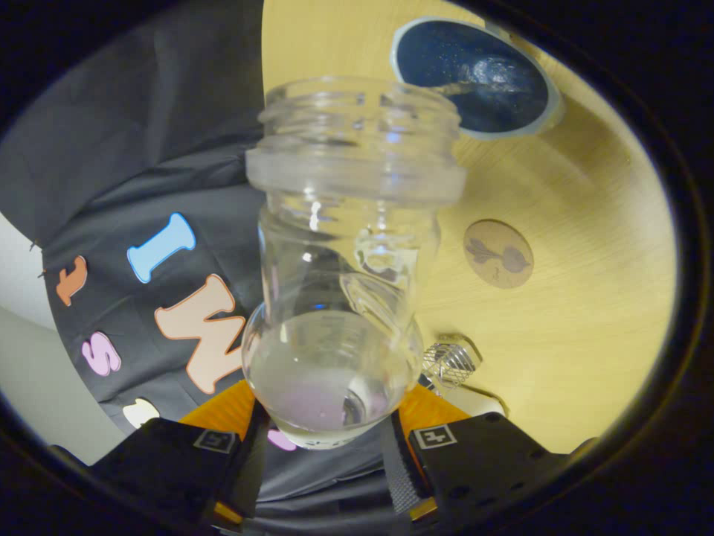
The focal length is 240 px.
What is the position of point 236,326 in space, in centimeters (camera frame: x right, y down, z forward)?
(-36.2, 20.4, 65.8)

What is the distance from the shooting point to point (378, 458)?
625 mm

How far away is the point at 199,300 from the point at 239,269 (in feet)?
0.588

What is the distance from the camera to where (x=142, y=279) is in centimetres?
60.8

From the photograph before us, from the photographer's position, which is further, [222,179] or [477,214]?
[222,179]

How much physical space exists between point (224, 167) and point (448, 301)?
88.3 cm

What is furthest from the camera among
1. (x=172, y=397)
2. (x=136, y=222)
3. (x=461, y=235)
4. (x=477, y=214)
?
(x=136, y=222)

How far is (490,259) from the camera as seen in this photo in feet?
0.816

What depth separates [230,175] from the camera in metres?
0.742

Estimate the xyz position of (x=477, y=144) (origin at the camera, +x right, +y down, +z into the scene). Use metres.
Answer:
(0.108, -0.121, 0.166)

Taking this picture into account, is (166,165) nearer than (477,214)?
No

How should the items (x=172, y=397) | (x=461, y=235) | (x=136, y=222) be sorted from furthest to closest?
(x=136, y=222)
(x=172, y=397)
(x=461, y=235)

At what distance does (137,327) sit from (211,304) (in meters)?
0.340

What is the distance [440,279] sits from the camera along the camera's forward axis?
0.354 metres

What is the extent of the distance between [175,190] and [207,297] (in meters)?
0.501

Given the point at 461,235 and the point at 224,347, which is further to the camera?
the point at 224,347

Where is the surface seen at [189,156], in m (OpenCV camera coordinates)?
(-0.653, -0.533, 0.712)

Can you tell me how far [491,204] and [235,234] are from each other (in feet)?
2.397

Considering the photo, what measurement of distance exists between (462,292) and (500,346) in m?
0.116

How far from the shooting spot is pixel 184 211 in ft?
2.248

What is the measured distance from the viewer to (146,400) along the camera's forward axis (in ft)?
1.660

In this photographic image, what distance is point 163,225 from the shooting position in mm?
659

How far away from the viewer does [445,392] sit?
436 mm
